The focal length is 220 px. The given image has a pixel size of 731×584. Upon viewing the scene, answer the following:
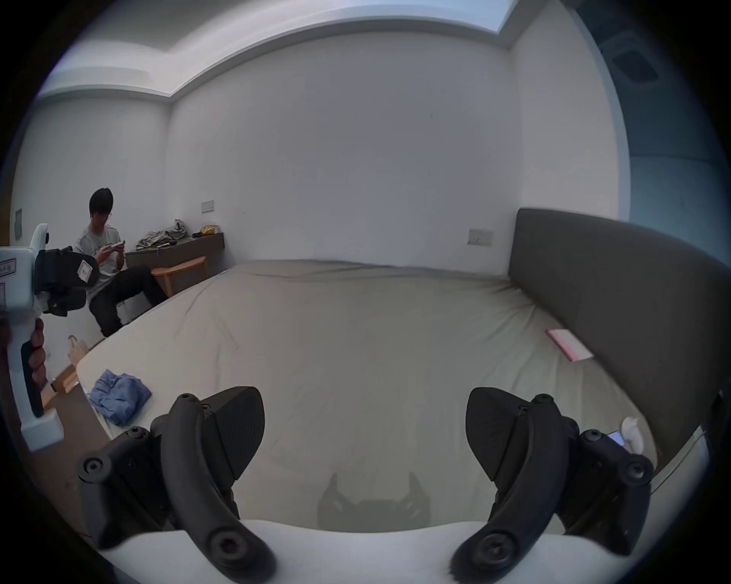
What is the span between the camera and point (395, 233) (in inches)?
53.53

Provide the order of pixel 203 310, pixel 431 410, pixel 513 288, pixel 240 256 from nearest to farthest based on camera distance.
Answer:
pixel 431 410 → pixel 203 310 → pixel 513 288 → pixel 240 256

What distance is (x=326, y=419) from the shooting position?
0.396m

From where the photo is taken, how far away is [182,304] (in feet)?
2.712

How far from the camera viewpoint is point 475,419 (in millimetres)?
87

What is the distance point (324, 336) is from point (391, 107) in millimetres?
1413

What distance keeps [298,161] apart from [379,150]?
21.66 inches

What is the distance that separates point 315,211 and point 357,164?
422mm

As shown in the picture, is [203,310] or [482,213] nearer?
[203,310]

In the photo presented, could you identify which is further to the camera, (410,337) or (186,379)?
(410,337)

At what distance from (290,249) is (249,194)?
56.0 cm

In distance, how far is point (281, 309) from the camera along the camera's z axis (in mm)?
838

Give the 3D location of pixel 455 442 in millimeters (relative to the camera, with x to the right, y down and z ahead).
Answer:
(177, 297, 336)

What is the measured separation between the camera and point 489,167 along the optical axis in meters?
1.094

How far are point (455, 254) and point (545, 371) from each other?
99.8 cm

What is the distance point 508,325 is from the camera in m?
0.735

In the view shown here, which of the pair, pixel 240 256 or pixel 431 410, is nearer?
pixel 431 410

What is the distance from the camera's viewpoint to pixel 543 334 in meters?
0.662

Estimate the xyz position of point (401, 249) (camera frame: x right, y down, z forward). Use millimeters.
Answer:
(239, -280, 1392)

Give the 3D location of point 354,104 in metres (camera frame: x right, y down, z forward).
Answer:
(-0.072, -1.232, 1.066)

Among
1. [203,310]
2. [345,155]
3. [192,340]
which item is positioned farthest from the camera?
[345,155]

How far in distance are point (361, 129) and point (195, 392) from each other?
154.7cm

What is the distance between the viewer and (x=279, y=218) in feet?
4.698
